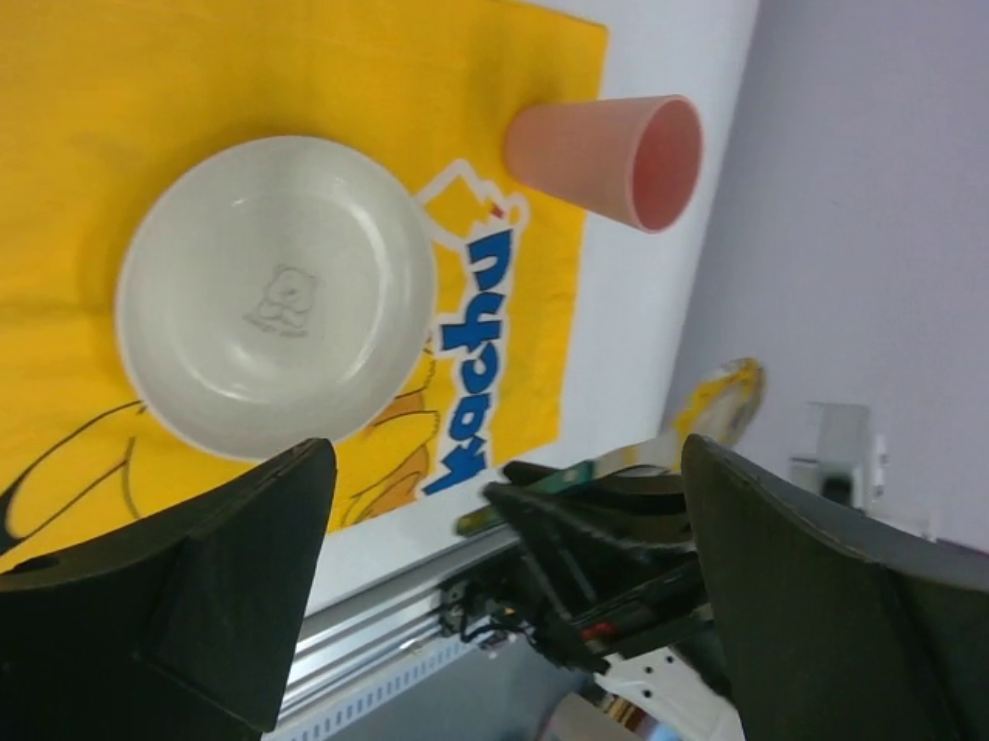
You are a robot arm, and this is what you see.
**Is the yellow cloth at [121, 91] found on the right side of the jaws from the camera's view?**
No.

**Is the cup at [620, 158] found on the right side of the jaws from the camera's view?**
Yes.

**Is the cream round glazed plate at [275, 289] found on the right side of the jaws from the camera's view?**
No.

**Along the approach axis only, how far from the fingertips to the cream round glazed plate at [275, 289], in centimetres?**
19.3 centimetres.

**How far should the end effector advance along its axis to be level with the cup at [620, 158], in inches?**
10.2 inches.

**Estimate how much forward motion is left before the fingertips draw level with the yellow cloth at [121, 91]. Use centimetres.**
20.1 centimetres.

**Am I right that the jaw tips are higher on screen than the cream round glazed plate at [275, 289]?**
No.

